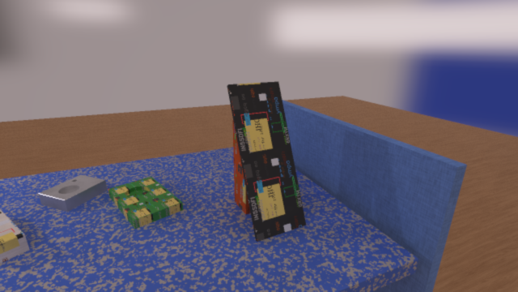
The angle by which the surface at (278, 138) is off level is 66 degrees.
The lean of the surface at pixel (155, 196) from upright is 90 degrees.
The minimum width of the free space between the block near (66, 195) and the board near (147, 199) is 26 millimetres.
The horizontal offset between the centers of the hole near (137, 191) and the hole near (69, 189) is 132 millimetres.
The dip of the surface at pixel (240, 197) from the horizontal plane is 90 degrees.
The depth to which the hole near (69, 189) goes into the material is 7 millimetres.
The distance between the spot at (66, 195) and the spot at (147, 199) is 153 millimetres.
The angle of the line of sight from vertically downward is 71 degrees.
